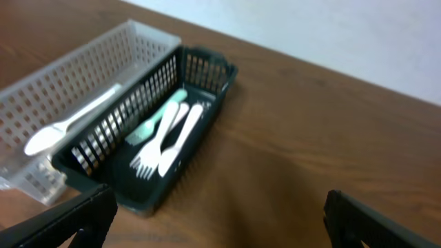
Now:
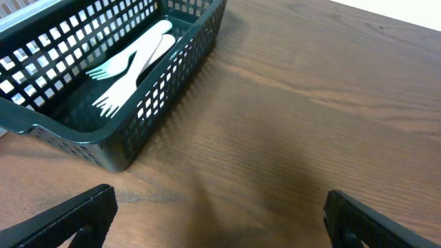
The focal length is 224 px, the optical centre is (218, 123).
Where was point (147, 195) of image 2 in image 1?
[166, 237]
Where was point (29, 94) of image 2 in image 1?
[91, 160]
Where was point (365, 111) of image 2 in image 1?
[335, 172]
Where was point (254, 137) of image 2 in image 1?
[245, 193]
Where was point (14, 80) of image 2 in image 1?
[85, 153]
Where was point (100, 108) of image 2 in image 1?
[135, 169]
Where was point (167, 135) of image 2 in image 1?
[181, 190]
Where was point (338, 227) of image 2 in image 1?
on the gripper
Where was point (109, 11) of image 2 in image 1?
[144, 93]
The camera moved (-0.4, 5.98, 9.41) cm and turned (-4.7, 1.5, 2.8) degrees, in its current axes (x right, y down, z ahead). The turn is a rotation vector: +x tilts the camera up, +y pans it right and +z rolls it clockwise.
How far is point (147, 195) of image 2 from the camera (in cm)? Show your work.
In image 1: (166, 237)
Lens distortion: small
Corrected for the turn = (166, 237) rotated by (4.7, -1.5, -2.8) degrees = (167, 218)
Disparity in y = 218 - 195 = 23 px
Pixels from centre = 218 - 123 = 95 px
Depth = (focal length * move down - pixels from centre * move ahead) / disparity = (224 * 5.98 - 95 * 9.41) / 23 = (1339.52 - 893.95) / 23 = 445.57 / 23 = 19.4 cm
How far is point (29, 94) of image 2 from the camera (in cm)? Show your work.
In image 1: (91, 160)
Lens distortion: small
Corrected for the turn = (91, 160) rotated by (4.7, -1.5, -2.8) degrees = (86, 148)
Disparity in x = 86 - 29 = 57 px
Pixels from centre = 86 - 218 = -132 px
Depth = (focal length * move right - pixels from centre * move ahead) / disparity = (224 * (-0.4) - (-132) * 9.41) / 57 = (-89.6 - (-1242.12)) / 57 = 1152.52 / 57 = 20.2 cm
